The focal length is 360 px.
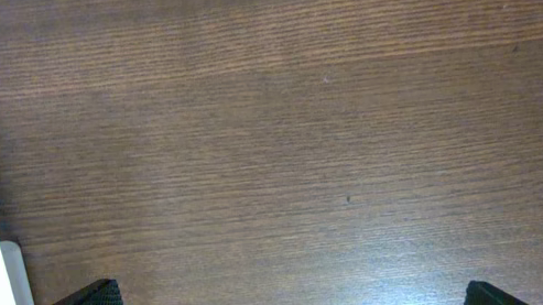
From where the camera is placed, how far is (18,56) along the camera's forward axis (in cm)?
22.3

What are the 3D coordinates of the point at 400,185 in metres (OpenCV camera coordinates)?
(0.082, 0.021, 0.223)

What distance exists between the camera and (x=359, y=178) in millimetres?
223

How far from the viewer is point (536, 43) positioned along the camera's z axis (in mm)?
216

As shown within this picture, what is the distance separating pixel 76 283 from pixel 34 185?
0.221 feet

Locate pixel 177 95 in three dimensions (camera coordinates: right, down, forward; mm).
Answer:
(-57, -35, 222)

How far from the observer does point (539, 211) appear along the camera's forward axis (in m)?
0.22

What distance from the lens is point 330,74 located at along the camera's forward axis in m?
0.22

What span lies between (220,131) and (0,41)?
141 mm

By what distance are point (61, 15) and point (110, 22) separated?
0.096ft

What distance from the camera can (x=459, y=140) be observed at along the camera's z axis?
220 millimetres

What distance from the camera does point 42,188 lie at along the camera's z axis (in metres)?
0.23

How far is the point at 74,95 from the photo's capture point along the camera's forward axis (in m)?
0.22

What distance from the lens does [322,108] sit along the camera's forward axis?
0.725ft

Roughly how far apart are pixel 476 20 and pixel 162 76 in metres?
0.20

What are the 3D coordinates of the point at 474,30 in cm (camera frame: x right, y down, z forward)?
(12.5, -7.6, 21.7)

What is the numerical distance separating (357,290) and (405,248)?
0.137 ft

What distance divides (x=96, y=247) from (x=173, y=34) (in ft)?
0.46
